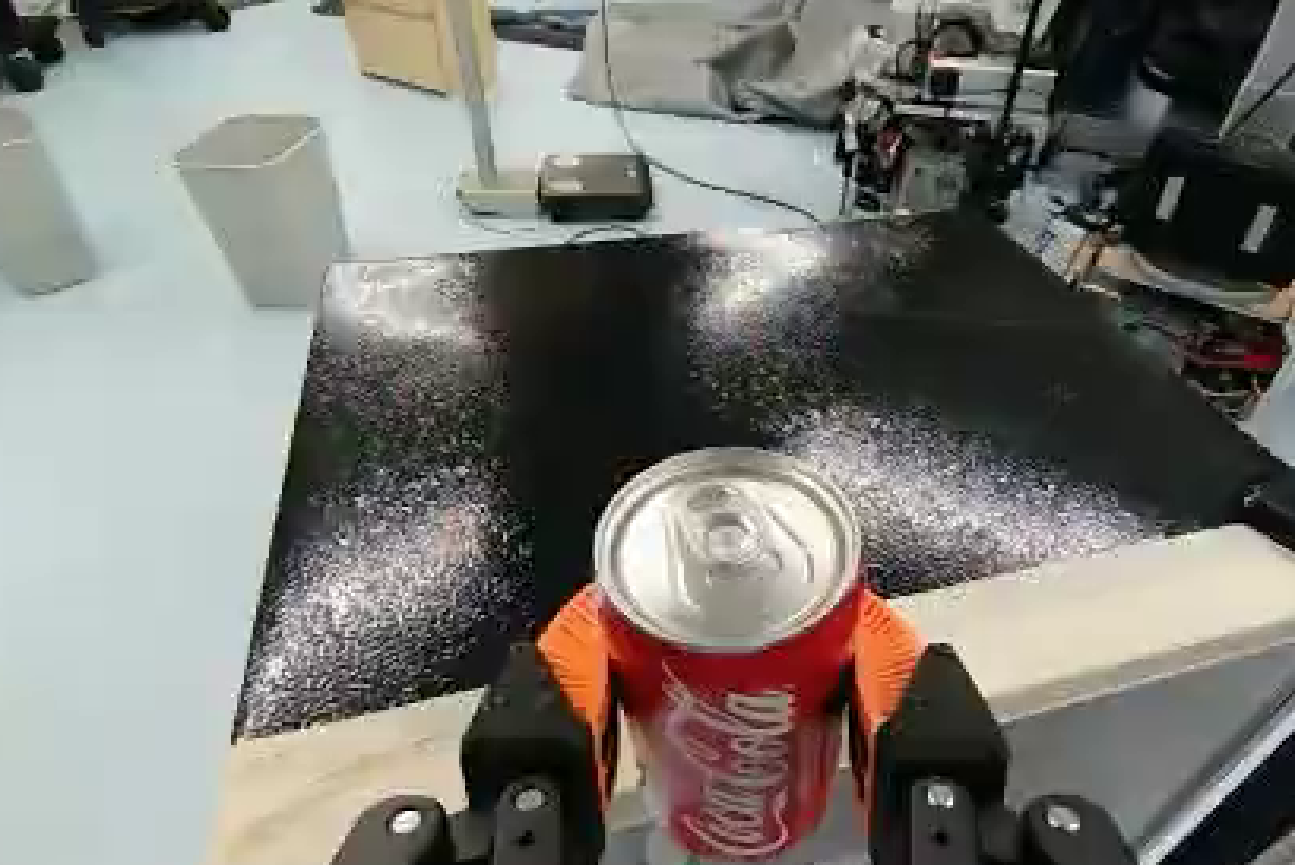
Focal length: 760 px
Can you estimate how long the red can is (inches)? Round it. Digits only.
Answer:
4
Measured side to side, is the red can larger than 1 in? Reply YES or NO.
Answer:
YES
